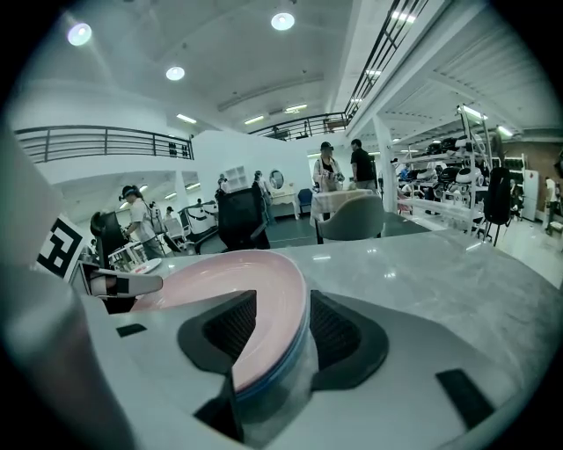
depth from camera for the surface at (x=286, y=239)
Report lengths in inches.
~98.8 in
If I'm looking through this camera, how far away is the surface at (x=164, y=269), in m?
~0.347 m
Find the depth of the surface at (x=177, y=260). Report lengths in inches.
~15.8 in
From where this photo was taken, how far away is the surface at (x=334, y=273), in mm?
~211 mm
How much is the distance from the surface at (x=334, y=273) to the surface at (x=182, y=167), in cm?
~496.4 cm
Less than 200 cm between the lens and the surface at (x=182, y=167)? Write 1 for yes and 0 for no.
0
